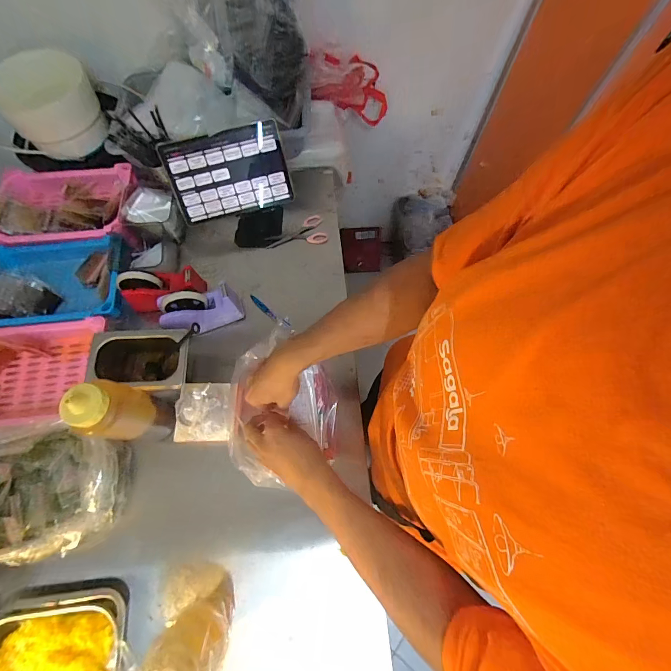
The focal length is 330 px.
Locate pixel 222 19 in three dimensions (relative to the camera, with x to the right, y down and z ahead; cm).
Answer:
(-23.0, -64.2, 67.9)

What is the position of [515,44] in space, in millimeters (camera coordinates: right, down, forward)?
(463, -748, 857)

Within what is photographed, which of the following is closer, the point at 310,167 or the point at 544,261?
the point at 544,261

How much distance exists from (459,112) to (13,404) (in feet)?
4.522

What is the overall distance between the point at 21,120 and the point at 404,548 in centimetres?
109.5

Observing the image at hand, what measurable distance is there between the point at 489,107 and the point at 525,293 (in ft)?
3.582

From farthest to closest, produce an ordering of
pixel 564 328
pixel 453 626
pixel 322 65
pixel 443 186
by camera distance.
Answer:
pixel 443 186 > pixel 322 65 > pixel 453 626 > pixel 564 328

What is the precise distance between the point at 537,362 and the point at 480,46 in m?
1.083

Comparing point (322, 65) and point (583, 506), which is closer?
point (583, 506)

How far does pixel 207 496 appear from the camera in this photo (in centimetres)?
66.2

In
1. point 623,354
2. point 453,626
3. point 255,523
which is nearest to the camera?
point 623,354

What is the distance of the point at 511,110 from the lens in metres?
1.026

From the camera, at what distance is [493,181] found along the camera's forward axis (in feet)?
3.841

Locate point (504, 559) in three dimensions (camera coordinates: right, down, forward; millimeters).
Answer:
(104, 137, 204)

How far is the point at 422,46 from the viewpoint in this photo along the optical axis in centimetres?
86.1

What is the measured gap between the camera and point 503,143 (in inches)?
43.43

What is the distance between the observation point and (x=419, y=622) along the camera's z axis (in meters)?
0.319

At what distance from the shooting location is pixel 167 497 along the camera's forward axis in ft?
2.109

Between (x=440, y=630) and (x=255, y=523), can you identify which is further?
(x=255, y=523)

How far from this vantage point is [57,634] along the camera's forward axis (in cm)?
50.4

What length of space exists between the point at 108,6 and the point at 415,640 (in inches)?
52.35

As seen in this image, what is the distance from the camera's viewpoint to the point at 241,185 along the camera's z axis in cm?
72.6

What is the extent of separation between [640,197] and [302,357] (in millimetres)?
364
